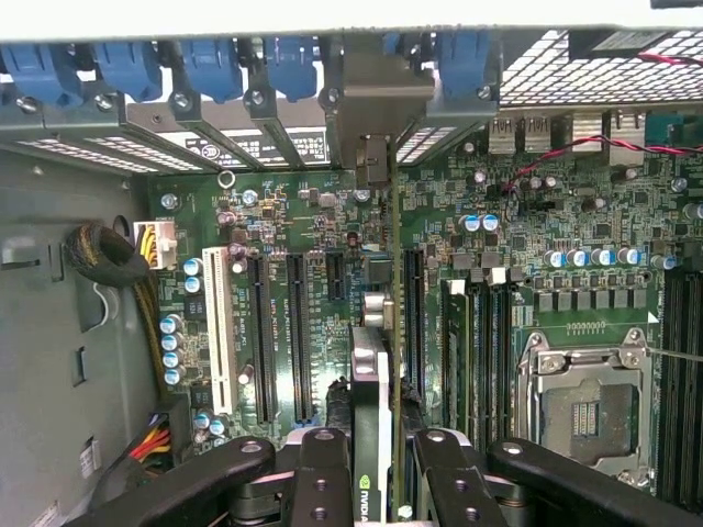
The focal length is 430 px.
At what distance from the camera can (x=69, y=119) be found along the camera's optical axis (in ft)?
0.377

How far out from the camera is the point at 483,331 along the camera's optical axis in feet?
0.764

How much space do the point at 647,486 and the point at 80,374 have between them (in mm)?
300

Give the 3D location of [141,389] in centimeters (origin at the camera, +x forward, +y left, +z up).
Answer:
(22.0, 10.7, -6.2)

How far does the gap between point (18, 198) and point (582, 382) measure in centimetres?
26.9

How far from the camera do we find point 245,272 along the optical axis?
0.227 meters

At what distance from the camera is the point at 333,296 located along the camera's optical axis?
0.228m

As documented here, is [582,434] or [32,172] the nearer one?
[32,172]

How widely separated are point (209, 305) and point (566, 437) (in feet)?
0.682

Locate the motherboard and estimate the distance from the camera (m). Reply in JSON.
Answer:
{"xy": [527, 220], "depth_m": 0.230}

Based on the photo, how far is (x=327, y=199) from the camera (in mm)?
225

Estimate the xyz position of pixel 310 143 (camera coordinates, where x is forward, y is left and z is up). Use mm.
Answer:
(165, 15, 48)

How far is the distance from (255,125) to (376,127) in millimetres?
37

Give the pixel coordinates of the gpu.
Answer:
[374,406]

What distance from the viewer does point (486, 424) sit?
0.782 ft

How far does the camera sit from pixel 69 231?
169 millimetres

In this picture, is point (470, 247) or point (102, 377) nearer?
point (102, 377)

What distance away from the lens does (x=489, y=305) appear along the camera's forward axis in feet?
0.758

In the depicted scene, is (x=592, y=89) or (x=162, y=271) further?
(x=162, y=271)
